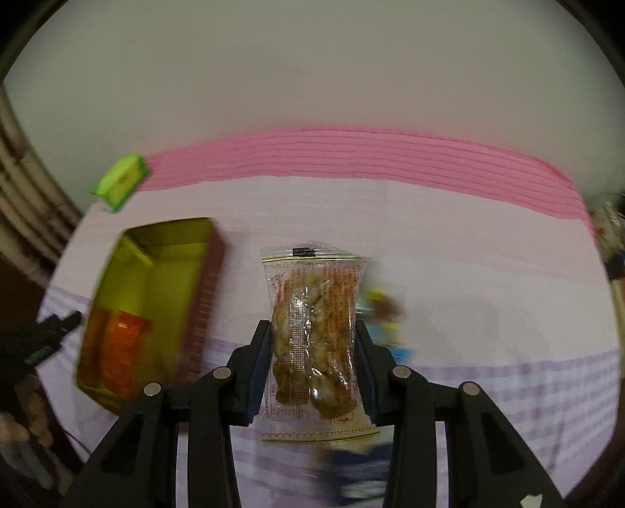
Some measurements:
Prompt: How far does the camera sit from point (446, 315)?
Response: In camera coordinates, point (446, 315) has a depth of 20.8 centimetres.

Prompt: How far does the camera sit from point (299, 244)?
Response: In camera coordinates, point (299, 244) has a depth of 27.4 centimetres.

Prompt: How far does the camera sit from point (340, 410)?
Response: In camera coordinates, point (340, 410) has a depth of 9.6 centimetres.

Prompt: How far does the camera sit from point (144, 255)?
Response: In camera coordinates, point (144, 255) has a depth of 30.2 centimetres.

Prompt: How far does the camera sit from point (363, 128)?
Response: In camera coordinates, point (363, 128) has a depth of 38.5 centimetres.

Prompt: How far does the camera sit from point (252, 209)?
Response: In camera coordinates, point (252, 209) has a depth of 31.5 centimetres.

